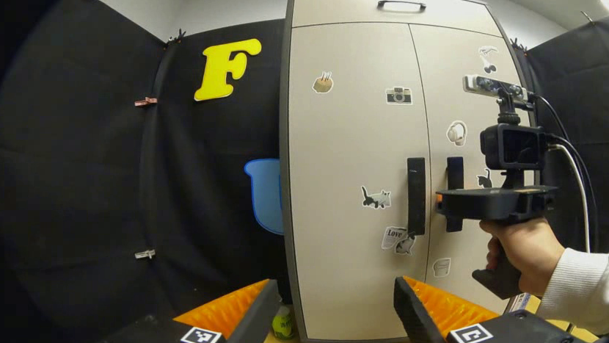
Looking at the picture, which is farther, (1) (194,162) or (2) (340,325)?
(1) (194,162)

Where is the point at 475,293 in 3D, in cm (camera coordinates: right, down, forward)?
(37.2, 31.6, 35.5)

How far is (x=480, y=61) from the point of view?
354 mm

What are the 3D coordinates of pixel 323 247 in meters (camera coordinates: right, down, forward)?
(0.034, 0.161, 0.417)

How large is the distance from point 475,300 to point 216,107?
109.1cm

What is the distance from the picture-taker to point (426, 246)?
0.38 metres

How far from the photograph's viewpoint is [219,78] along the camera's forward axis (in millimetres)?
862

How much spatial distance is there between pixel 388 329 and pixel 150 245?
3.146 ft

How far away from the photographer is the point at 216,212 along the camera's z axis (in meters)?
0.86

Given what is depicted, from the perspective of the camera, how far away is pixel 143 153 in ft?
2.70

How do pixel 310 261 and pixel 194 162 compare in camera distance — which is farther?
pixel 194 162

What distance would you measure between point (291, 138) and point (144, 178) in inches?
30.29

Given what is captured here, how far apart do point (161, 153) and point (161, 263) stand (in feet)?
1.76

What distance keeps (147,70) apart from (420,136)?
1.12 meters

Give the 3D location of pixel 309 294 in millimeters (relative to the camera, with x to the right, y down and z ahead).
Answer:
(3, 287, 426)

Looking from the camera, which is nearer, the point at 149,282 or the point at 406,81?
the point at 406,81

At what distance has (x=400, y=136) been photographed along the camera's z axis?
39.1cm

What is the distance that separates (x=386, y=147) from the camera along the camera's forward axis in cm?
39.6

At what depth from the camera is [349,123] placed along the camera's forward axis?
1.338 feet

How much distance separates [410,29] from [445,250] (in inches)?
20.99

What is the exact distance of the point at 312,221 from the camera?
420 millimetres
